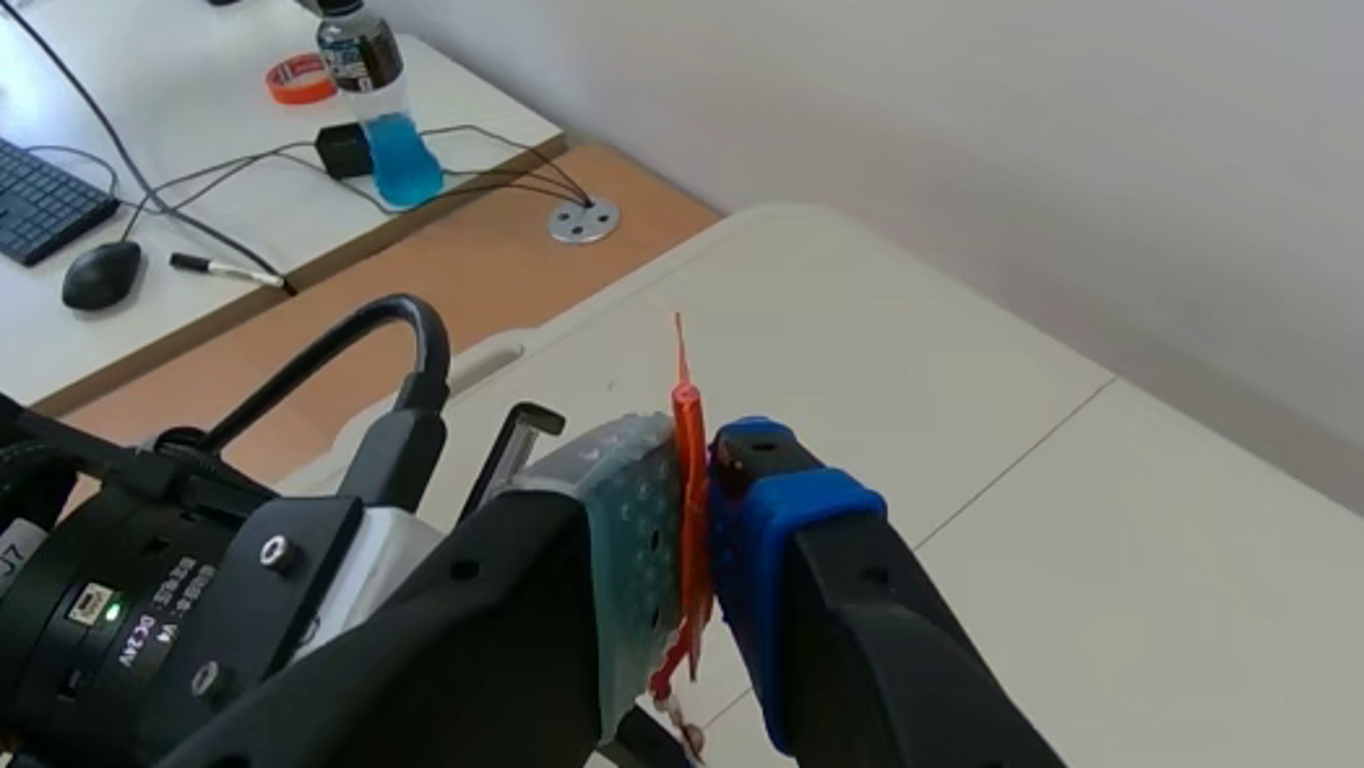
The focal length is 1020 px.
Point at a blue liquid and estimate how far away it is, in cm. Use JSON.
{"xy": [404, 165], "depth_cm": 106.9}
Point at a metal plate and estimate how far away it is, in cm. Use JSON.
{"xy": [579, 227], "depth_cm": 105.6}
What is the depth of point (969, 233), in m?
0.803
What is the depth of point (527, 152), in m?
1.142
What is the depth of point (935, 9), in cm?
70.1
